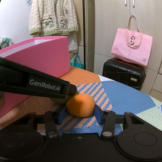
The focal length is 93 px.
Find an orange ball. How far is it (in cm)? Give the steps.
Position in the image: (80, 105)
Endpoints: (65, 105), (94, 105)
Size in pixels = 94 - 65 = 29 px
Actual size ≈ 4.7 cm
Distance from the camera = focal length · actual size / size in pixels = 93 · 4.7 / 29 = 15.1 cm
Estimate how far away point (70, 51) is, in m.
1.14
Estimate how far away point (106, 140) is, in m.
0.05
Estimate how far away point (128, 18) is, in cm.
54.2
